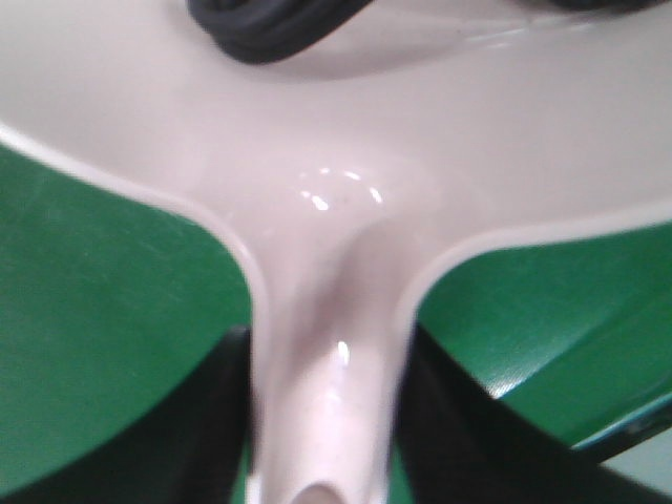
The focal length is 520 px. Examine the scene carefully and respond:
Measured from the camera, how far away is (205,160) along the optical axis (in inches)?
5.33

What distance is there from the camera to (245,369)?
100mm

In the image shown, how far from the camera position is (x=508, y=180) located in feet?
0.383

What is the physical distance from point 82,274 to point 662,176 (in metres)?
0.196

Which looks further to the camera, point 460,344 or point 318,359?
point 460,344

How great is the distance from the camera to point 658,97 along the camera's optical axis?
111 mm

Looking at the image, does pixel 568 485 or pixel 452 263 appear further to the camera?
pixel 452 263

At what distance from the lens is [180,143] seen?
12.3cm

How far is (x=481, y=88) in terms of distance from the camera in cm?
12.7

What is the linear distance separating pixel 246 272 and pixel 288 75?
6.0 cm

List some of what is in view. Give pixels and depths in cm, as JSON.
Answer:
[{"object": "handle", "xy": [326, 389], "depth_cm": 10.5}]

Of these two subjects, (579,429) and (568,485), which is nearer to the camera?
(568,485)

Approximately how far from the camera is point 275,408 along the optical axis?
10.8 cm

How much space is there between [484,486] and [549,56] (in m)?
0.098

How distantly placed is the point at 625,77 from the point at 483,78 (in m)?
0.030

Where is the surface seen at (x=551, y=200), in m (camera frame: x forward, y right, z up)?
(0.119, 0.053, 0.007)

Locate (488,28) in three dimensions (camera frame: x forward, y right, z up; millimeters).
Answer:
(124, 40, 48)

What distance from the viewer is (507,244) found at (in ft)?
0.503
